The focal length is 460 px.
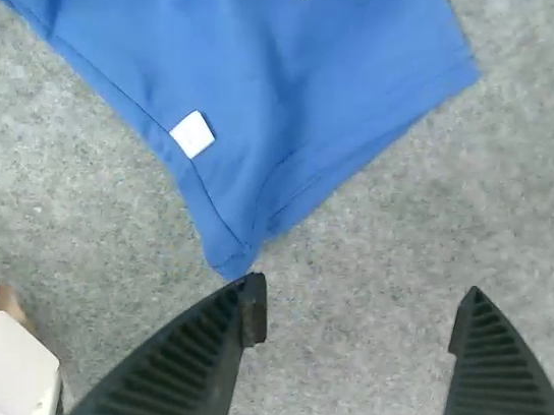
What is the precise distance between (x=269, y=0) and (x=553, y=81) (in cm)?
15.0

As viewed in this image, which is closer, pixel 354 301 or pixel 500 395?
pixel 500 395

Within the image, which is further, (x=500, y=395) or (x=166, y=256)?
(x=166, y=256)

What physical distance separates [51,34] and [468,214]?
22.4 centimetres

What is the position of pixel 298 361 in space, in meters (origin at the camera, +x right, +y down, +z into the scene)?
(0.013, 0.093, 0.276)

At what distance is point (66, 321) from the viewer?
237 millimetres

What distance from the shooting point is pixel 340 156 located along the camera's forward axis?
0.23 metres

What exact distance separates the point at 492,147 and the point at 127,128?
186mm

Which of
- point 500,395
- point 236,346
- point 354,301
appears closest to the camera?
point 500,395

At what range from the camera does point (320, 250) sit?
0.25m

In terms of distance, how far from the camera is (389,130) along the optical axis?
231 mm

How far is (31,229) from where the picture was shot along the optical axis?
0.748 ft

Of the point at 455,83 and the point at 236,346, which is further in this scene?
the point at 455,83

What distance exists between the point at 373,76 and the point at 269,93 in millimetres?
51

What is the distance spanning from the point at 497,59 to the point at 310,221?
124mm

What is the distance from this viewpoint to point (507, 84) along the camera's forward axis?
0.752 feet

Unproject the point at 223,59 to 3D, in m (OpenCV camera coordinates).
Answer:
(-0.025, -0.068, 0.215)

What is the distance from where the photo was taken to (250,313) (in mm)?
117

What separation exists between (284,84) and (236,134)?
33 mm

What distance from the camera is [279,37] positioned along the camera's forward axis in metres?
0.21

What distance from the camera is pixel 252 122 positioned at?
0.737ft

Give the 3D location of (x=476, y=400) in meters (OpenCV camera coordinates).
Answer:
(0.036, 0.035, 0.082)

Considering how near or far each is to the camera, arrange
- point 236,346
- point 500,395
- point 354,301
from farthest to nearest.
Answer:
point 354,301
point 236,346
point 500,395
